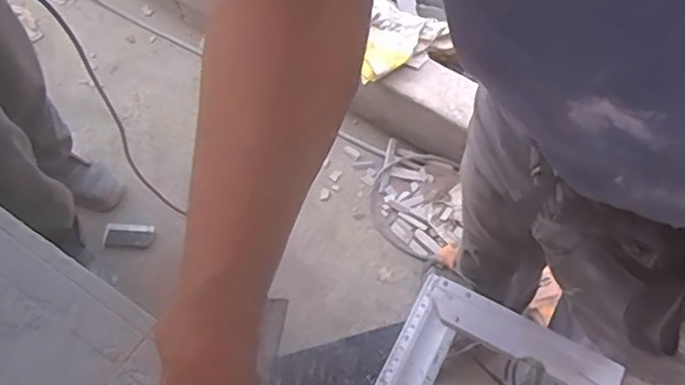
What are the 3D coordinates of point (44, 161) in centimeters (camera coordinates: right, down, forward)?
(-65.4, -6.8, 130.2)

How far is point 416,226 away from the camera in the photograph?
140.8 cm

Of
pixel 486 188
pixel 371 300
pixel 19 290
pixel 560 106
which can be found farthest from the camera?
pixel 371 300

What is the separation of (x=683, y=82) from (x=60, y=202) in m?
1.205

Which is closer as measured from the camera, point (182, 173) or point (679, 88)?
point (679, 88)

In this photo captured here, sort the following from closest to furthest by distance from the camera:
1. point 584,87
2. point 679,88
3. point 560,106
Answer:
point 679,88, point 584,87, point 560,106

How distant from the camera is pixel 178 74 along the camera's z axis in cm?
162.0

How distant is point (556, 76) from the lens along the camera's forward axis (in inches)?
9.92

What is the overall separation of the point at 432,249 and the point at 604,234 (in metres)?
0.939

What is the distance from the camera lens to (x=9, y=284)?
1.758ft

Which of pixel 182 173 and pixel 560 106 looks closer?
pixel 560 106

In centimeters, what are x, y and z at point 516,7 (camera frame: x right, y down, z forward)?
(6.7, -7.2, 22.8)

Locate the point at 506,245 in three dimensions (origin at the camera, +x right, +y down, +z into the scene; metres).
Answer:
(0.191, 0.062, 0.689)

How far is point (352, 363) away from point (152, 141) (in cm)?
118.8

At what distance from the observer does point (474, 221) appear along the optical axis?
28.52 inches

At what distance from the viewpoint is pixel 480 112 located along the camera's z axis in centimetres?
57.2

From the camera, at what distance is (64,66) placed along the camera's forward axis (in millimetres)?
1690

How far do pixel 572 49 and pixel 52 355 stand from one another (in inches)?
19.09

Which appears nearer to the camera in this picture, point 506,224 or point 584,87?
point 584,87

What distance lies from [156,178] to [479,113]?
1080 mm

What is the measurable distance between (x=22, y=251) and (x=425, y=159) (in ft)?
3.515

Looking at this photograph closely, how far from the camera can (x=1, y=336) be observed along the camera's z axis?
0.520m

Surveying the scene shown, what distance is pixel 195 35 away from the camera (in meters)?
1.705
